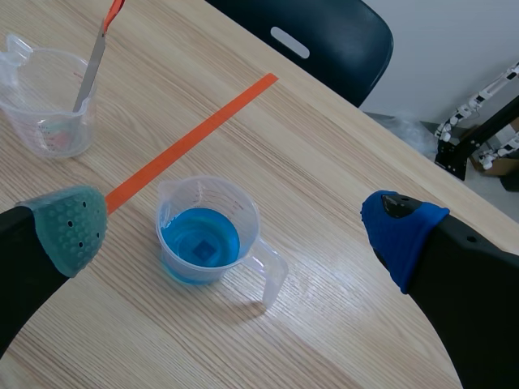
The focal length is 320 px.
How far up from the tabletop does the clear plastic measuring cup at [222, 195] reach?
8.4 centimeters

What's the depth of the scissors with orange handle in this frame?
29.4 centimeters

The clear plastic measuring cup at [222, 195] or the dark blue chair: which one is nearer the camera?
The clear plastic measuring cup

